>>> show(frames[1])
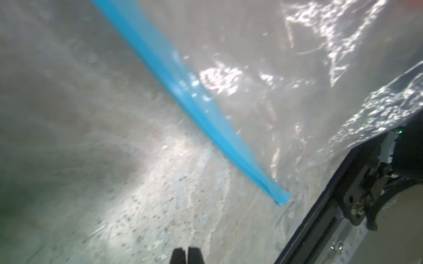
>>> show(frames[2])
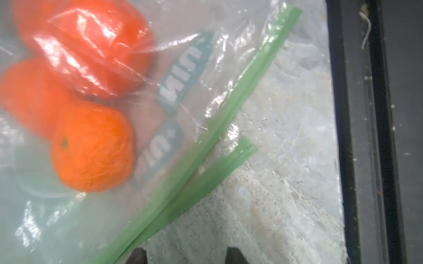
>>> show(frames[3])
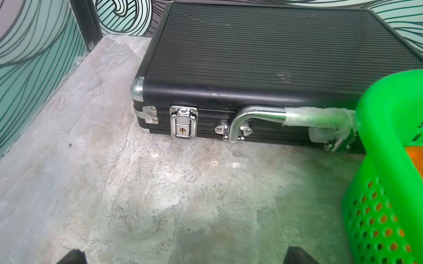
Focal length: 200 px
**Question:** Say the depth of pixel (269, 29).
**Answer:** about 26.7 cm

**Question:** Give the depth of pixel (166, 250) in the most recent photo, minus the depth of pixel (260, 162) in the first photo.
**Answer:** -2.4 cm

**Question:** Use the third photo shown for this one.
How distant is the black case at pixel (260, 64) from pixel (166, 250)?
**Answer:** about 18.1 cm

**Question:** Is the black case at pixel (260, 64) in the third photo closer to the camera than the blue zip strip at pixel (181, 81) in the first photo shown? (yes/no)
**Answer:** no

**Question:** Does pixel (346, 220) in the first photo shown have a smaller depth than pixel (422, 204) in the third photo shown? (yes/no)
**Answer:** no

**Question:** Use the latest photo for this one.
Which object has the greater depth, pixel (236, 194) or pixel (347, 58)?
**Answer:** pixel (347, 58)

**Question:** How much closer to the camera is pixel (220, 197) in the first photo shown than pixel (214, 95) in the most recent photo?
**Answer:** 2.5 cm

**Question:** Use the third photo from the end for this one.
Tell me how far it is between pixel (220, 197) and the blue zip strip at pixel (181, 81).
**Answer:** about 8.8 cm

